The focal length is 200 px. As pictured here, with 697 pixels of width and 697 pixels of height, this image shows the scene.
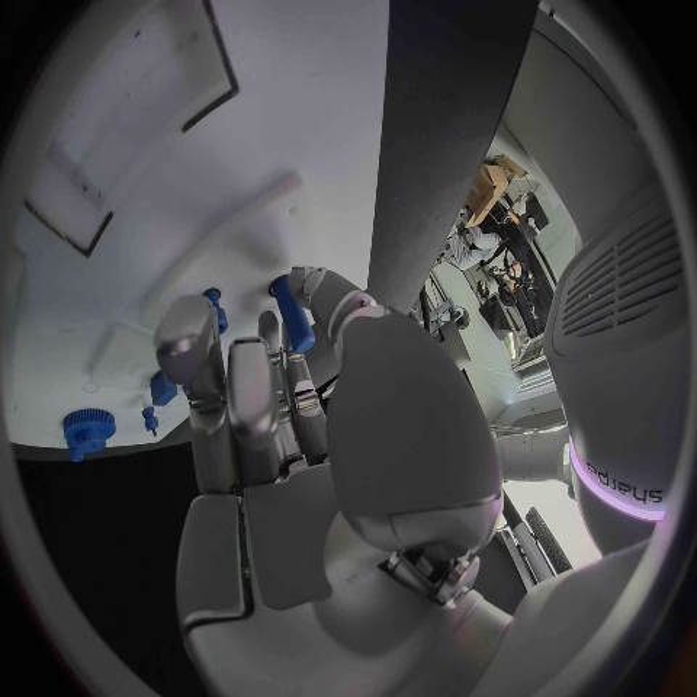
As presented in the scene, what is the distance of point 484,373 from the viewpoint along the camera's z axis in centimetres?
263.1

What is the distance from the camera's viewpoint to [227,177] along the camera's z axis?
0.063 meters

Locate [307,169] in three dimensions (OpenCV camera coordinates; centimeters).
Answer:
(-1.8, -7.2, 8.1)

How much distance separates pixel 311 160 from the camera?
0.258 feet

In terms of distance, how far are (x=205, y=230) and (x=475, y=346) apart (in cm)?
331.4

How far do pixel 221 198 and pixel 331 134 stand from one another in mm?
56

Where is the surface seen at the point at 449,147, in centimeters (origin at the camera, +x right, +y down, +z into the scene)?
(8.4, -12.9, 11.1)

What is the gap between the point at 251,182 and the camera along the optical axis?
71 millimetres

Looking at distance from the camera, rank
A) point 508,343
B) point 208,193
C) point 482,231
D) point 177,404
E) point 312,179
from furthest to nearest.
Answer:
point 508,343 > point 482,231 > point 177,404 > point 312,179 > point 208,193

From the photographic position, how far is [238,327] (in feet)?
0.472

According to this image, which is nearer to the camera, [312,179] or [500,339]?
[312,179]

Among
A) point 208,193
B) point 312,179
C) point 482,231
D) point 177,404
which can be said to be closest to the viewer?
point 208,193

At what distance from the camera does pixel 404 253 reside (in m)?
0.226

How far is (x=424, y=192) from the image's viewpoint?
14.7 centimetres

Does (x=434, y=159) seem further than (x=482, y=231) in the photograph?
No

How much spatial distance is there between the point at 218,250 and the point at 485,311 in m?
3.319

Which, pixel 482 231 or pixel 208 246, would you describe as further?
pixel 482 231

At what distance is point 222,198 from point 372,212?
0.105 m

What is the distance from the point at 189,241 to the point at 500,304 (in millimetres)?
3319

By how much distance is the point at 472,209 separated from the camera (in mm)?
1584

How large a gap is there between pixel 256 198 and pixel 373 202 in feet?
0.276

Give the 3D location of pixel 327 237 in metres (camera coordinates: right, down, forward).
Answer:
(-0.012, -0.062, 0.128)

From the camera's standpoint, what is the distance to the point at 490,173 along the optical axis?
1.193 m
